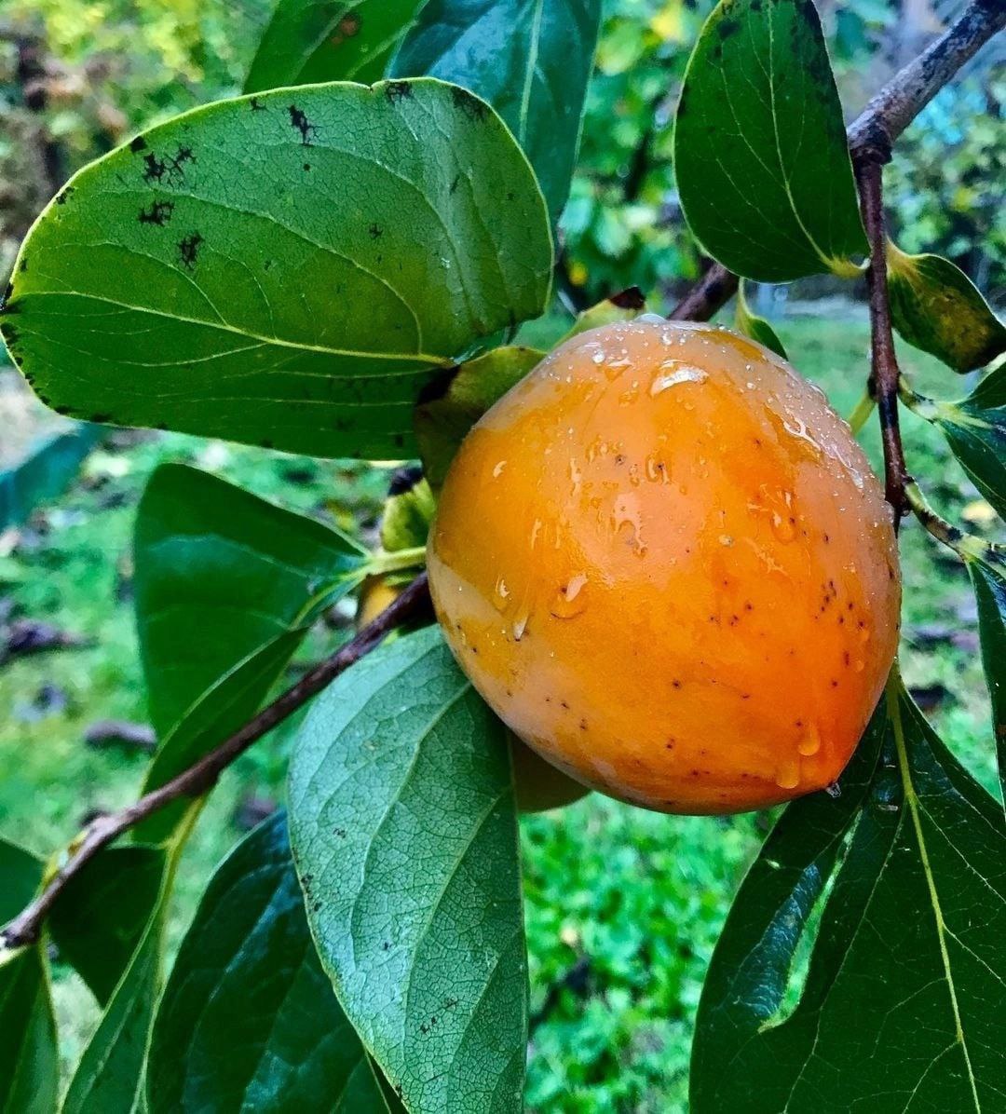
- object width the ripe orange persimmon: 6.8 centimeters.
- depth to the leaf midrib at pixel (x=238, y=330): 21.6 centimeters.
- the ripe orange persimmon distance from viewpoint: 19.8 centimeters.
